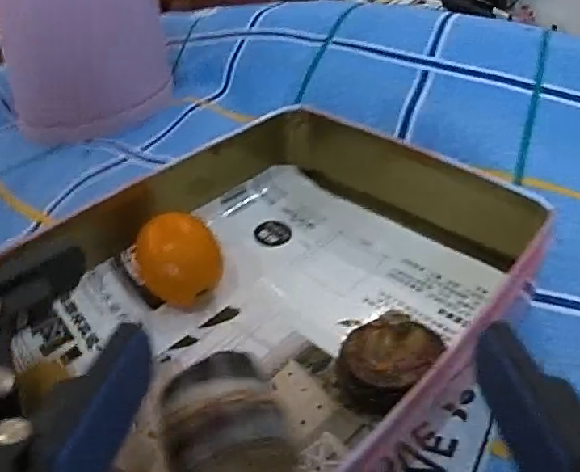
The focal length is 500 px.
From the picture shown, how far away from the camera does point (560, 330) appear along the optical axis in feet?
0.60

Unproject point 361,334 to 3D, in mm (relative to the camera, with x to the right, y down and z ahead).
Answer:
(24, 34, 168)

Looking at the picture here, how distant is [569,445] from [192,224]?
0.17 meters

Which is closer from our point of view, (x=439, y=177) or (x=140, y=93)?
(x=439, y=177)

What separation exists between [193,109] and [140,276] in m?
0.19

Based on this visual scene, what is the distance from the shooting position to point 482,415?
16.0 cm

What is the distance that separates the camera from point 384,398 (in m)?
0.15

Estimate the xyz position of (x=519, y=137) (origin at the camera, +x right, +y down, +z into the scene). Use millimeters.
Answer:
(141, -59, 277)

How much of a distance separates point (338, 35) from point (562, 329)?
0.866 feet

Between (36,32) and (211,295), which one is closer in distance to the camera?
(211,295)

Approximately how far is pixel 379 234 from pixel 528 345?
91 millimetres

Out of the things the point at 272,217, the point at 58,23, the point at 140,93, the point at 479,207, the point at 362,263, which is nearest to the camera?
the point at 479,207

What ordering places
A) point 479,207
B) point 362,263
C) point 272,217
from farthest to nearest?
point 272,217
point 362,263
point 479,207

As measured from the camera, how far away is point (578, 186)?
9.78 inches

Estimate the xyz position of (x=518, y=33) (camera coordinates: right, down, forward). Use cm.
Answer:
(16.2, -14.2, 30.4)

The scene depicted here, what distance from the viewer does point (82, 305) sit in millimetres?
205

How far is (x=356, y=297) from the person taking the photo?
21.0 centimetres

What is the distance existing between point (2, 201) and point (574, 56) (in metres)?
0.39

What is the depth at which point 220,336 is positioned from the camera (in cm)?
19.6

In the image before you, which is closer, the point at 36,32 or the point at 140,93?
the point at 36,32

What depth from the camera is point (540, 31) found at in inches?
11.86

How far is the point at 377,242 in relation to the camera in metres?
0.23

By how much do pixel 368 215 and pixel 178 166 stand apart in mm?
98
